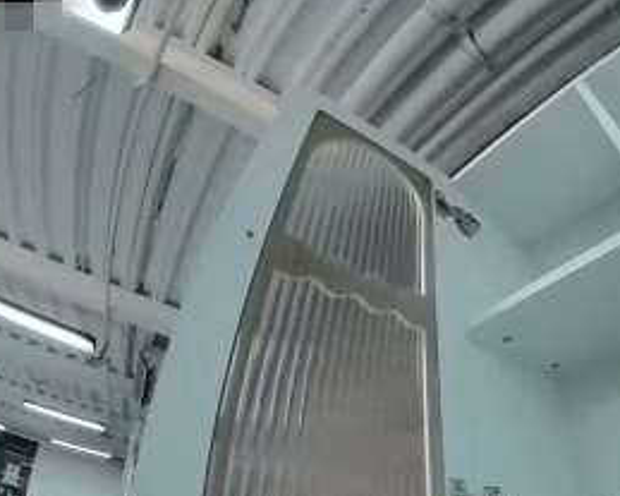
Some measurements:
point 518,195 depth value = 0.613 metres
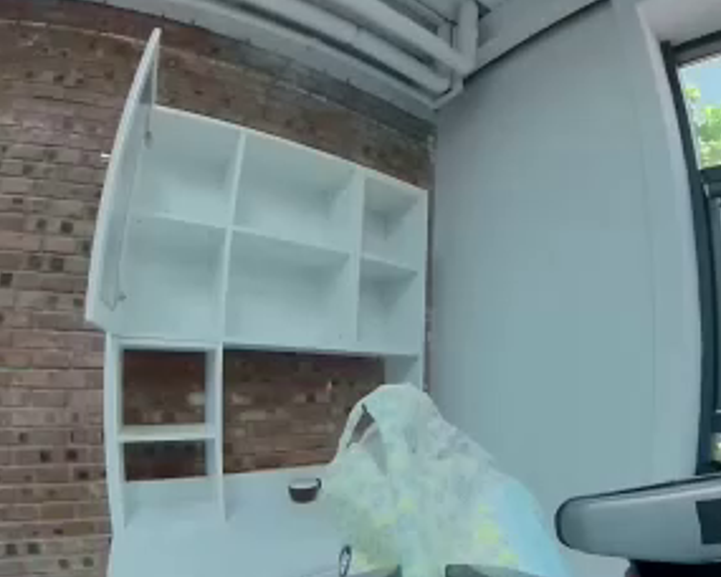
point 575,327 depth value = 1.171 metres
